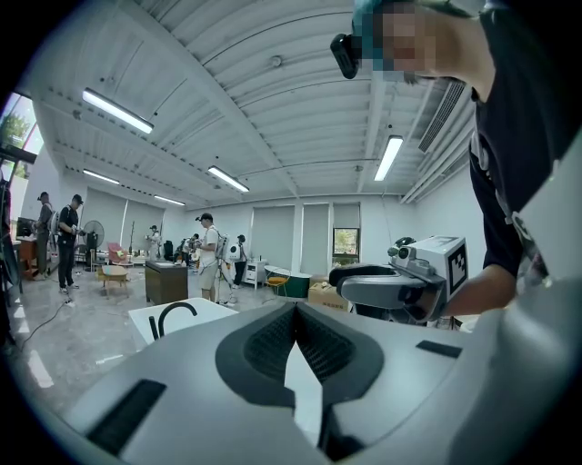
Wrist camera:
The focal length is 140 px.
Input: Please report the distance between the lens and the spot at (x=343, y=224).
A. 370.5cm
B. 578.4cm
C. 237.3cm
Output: A
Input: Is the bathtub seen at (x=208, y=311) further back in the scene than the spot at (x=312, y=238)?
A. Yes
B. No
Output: B
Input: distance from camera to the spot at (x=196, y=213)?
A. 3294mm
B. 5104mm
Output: B
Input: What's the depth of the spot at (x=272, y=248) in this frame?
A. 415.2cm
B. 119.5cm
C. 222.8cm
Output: A
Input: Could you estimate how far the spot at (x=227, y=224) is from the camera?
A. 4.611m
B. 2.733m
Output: A
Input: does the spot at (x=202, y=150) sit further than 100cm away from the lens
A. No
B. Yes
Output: B
